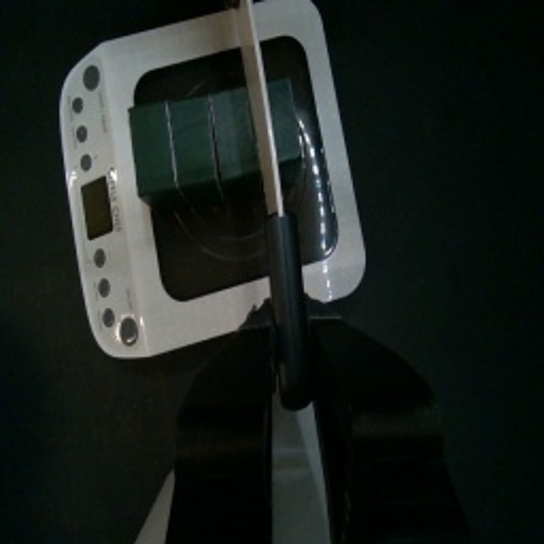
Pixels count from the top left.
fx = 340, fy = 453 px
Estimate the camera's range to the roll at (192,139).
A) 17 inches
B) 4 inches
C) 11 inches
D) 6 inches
D) 6 inches
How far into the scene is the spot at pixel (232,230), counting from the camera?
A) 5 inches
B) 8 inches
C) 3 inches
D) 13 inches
B) 8 inches
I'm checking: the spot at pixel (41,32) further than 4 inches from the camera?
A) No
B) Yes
B) Yes
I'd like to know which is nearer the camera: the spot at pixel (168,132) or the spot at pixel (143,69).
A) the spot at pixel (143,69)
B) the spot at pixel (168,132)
B) the spot at pixel (168,132)
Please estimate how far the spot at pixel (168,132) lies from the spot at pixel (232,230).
2 inches
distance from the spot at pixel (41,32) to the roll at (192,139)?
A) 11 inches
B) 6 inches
B) 6 inches
